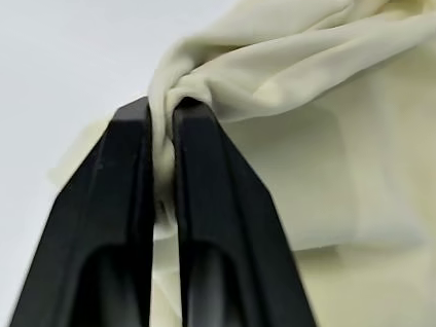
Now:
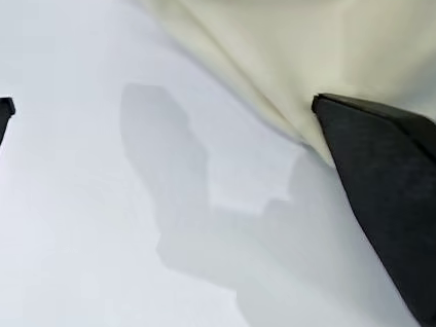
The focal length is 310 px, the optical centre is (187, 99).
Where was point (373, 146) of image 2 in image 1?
on the gripper
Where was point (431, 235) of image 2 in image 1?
on the gripper
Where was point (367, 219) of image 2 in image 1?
on the gripper
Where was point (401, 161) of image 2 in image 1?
on the gripper
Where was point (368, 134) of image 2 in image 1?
on the gripper
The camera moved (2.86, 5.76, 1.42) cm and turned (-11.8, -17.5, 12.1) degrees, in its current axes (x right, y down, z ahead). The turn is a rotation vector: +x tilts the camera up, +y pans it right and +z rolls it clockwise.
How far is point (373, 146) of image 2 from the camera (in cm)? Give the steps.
Same point in image 1: it moves with the camera, so can't triangulate
Depth by eye ≈ 7.1 cm
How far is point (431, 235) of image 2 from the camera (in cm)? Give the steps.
Same point in image 1: it moves with the camera, so can't triangulate
Depth by eye ≈ 5.6 cm
